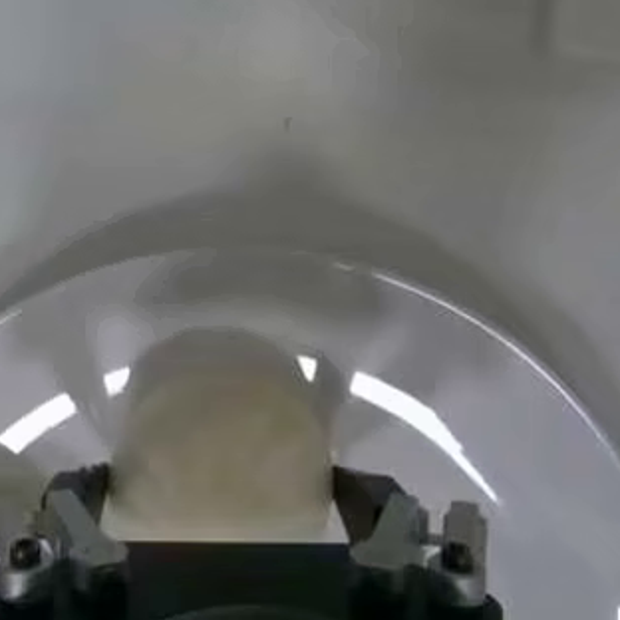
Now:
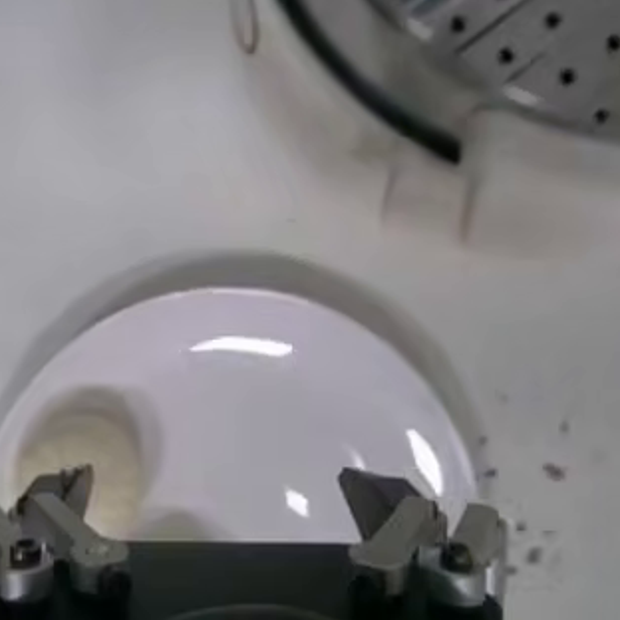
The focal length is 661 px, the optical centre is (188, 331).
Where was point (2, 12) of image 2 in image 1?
out of view
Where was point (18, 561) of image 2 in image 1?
on the gripper
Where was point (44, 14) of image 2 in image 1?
out of view
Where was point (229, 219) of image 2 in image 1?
[189, 132]
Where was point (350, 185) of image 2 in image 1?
[396, 50]
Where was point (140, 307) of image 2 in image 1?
[40, 304]
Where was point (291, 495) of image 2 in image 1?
hidden
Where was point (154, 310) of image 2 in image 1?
[67, 308]
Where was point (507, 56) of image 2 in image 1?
out of view
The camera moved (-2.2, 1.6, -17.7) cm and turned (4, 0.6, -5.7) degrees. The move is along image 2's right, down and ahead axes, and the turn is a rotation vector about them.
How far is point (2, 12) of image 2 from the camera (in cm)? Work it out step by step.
Same point in image 1: out of view, so can't triangulate
Depth ≈ 42.6 cm
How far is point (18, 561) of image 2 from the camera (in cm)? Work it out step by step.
Same point in image 1: it moves with the camera, so can't triangulate
Depth ≈ 14.7 cm
